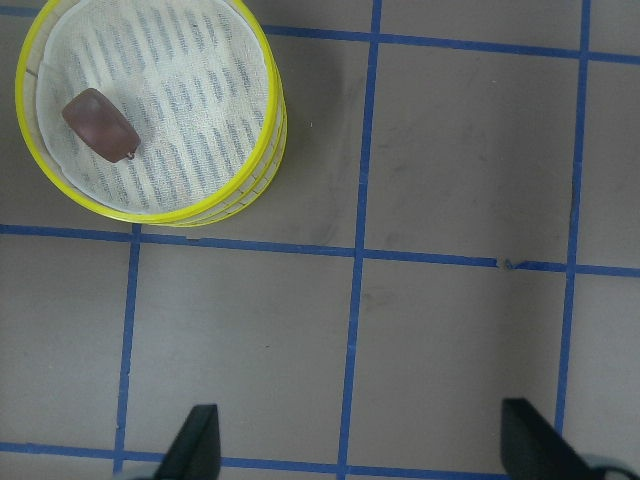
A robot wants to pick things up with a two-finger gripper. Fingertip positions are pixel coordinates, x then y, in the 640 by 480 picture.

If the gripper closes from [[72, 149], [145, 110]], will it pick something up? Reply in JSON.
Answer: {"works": true}

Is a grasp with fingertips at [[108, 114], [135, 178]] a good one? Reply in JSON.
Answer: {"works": false, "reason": "finger_hits_object"}

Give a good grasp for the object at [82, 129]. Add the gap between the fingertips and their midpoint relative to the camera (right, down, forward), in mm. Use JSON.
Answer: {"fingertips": [[83, 153], [135, 109]], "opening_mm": 60, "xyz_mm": [-191, -94, 408]}

